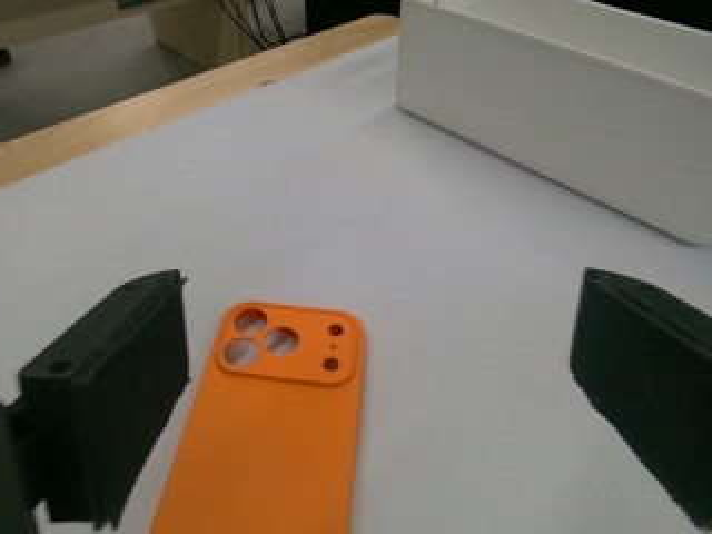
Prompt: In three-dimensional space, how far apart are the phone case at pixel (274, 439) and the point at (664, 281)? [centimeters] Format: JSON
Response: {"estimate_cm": 25.2}

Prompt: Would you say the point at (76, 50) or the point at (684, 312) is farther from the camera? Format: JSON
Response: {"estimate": "point at (76, 50)"}

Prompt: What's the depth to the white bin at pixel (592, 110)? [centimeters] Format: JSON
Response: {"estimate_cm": 31.4}

